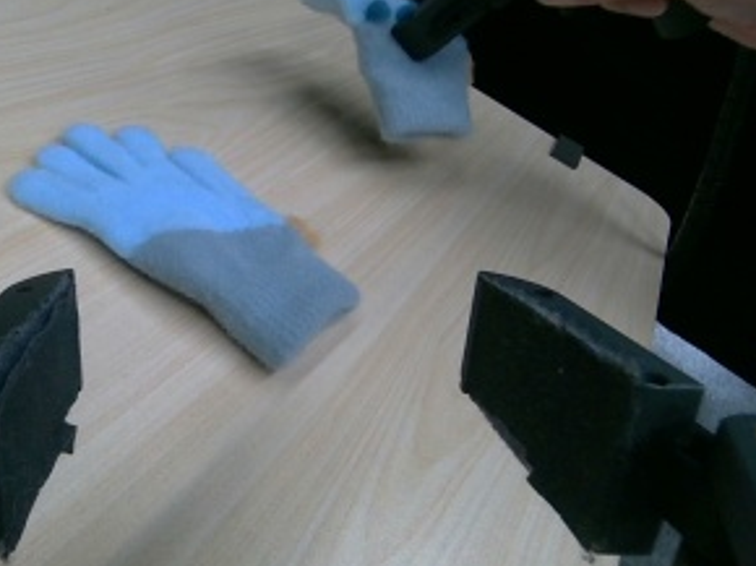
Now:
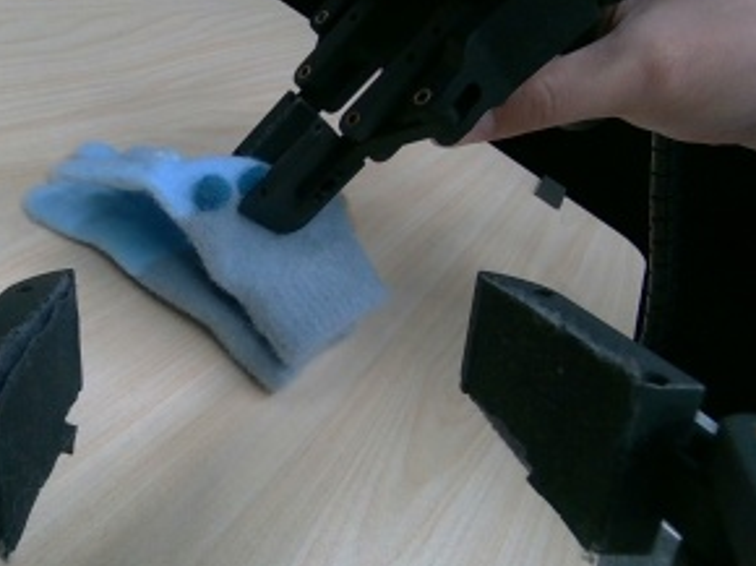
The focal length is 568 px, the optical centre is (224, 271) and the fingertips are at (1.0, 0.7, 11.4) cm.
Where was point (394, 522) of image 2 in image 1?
[405, 502]
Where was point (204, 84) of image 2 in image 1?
[198, 57]
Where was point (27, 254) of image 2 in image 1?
[13, 241]
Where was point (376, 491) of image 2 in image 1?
[385, 471]
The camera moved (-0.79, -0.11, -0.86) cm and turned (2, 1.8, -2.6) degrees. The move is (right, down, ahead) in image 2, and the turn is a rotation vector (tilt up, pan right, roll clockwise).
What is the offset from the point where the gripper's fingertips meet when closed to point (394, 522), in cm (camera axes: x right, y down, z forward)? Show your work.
In image 1: (405, 502)
Lens distortion: small
Corrected for the turn = (405, 502) rotated by (-2, -1.8, 2.6) degrees = (377, 531)
Parallax in x = 377 - 394 = -17 px
Pixels from centre = 377 - 224 = 153 px
Depth = (focal length * move right - pixels from centre * move ahead) / parallax = (568 * (-0.79) - 153 * (-0.86)) / (-17) = (-448.72 - (-131.58)) / (-17) = -317.14 / (-17) = 18.7 cm
Right of the camera = (x - centre x) * depth / focal length = (394 - 224) * 18.7 / 568 = 5.6 cm
Down from the camera = (y - centre y) * depth / focal length = (522 - 271) * 18.7 / 568 = 8.3 cm
From the fingertips = (right, down, depth) - fingertips = (5.6, 8.3, 18.7) - (1.0, 0.7, 11.4) = (4.6, 7.6, 7.3) cm
Is that point where the fingertips would close? no
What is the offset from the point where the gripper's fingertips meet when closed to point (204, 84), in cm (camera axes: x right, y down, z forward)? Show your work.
In image 1: (198, 57)
Lens distortion: small
Corrected for the turn = (198, 57) rotated by (-2, -1.8, 2.6) degrees = (190, 78)
Parallax in x = 190 - 204 = -14 px
Pixels from centre = 190 - 224 = -34 px
Depth = (focal length * move right - pixels from centre * move ahead) / parallax = (568 * (-0.79) - (-34) * (-0.86)) / (-14) = (-448.72 - 29.24) / (-14) = -477.96 / (-14) = 34.1 cm
Right of the camera = (x - centre x) * depth / focal length = (204 - 224) * 34.1 / 568 = -1.2 cm
Down from the camera = (y - centre y) * depth / focal length = (84 - 271) * 34.1 / 568 = -11.2 cm
From the fingertips = (right, down, depth) - fingertips = (-1.2, -11.2, 34.1) - (1.0, 0.7, 11.4) = (-2.2, -11.9, 22.7) cm
Is that point where the fingertips would close? no
